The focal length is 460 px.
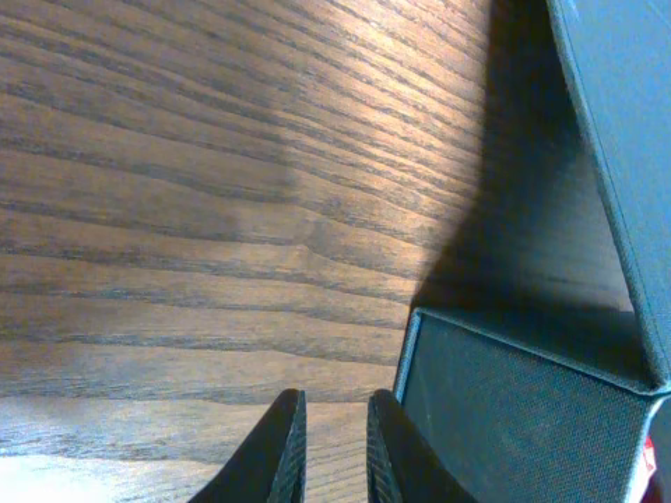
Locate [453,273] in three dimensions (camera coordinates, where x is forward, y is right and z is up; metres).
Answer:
(0.185, 0.048, -0.009)

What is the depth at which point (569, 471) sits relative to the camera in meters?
0.126

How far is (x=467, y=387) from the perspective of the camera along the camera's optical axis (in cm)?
15.4

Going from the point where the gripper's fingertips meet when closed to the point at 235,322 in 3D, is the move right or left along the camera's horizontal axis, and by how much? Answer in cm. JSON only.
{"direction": "left", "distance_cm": 2.7}

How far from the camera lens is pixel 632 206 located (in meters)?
0.131

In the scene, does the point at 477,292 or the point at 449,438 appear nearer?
the point at 449,438

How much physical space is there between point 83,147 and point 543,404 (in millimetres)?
139

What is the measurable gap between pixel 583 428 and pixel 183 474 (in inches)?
4.44

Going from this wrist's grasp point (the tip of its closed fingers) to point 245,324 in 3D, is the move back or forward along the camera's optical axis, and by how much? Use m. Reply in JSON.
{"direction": "forward", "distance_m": 0.037}

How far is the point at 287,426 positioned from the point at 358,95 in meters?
0.103

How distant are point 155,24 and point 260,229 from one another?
5.6cm

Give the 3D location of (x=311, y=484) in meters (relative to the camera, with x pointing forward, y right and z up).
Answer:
(0.160, -0.009, -0.082)

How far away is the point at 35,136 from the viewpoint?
9.4 centimetres

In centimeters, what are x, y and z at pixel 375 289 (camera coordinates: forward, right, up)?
(16.0, 1.4, -1.3)

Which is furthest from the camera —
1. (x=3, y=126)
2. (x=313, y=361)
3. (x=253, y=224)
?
(x=313, y=361)

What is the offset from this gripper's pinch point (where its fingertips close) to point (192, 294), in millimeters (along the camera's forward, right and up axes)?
(25, -37, 22)

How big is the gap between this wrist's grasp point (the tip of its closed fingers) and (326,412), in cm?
6.6

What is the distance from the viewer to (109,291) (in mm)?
108

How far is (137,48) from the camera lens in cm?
10.2

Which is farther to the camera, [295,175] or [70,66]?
[295,175]

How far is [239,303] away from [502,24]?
0.478 ft

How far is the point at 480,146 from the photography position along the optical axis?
18.0 cm

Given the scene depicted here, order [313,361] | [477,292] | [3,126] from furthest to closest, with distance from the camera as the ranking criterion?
[477,292] → [313,361] → [3,126]

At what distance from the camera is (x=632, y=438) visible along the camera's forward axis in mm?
115

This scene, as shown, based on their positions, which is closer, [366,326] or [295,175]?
[295,175]

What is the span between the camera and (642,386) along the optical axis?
11.3 centimetres

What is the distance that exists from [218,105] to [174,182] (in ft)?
0.075
